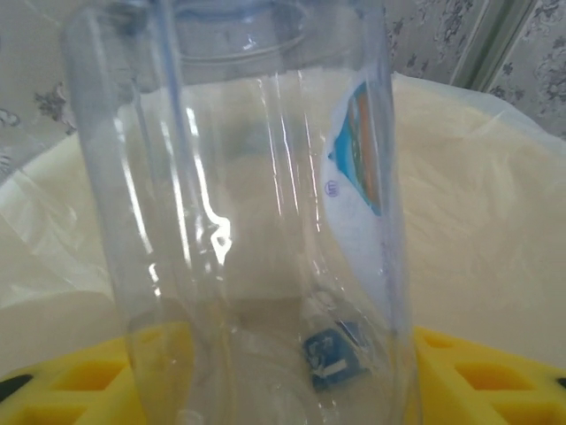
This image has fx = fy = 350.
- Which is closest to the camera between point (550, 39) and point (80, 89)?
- That's point (80, 89).
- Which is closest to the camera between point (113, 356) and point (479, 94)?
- That's point (113, 356).
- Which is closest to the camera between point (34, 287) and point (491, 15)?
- That's point (34, 287).
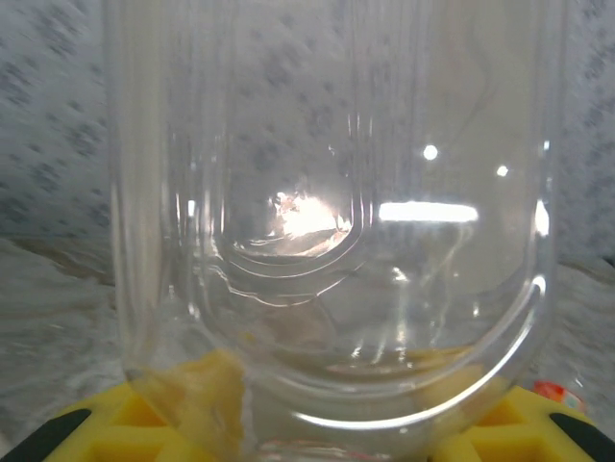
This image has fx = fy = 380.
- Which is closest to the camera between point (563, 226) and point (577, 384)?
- That's point (577, 384).
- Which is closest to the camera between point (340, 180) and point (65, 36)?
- That's point (65, 36).
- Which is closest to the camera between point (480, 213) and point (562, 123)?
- That's point (562, 123).
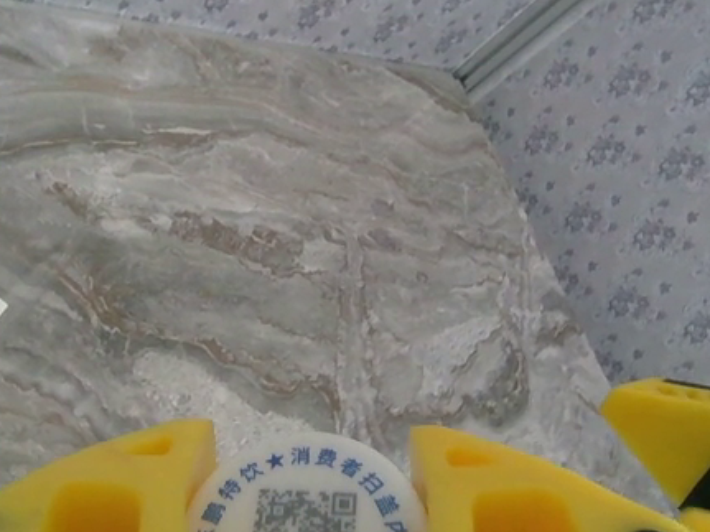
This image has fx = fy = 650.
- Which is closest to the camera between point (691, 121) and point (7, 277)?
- That's point (7, 277).
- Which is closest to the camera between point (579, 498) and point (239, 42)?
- That's point (579, 498).
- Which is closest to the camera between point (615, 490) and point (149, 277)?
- That's point (149, 277).
